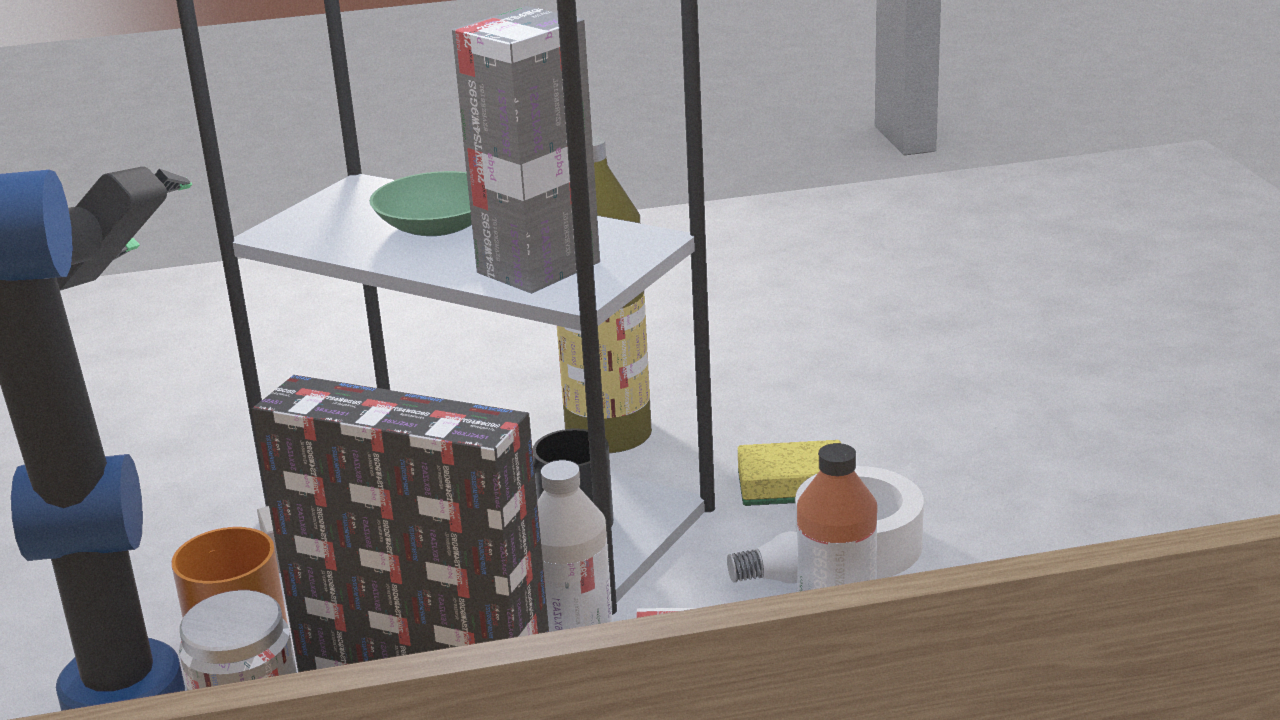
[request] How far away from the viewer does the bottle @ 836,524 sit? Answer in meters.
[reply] About 1.35 metres.
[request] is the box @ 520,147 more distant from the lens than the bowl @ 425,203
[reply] Nope.
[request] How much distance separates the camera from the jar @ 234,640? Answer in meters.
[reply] About 1.21 metres.
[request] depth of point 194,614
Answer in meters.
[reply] About 1.24 metres.
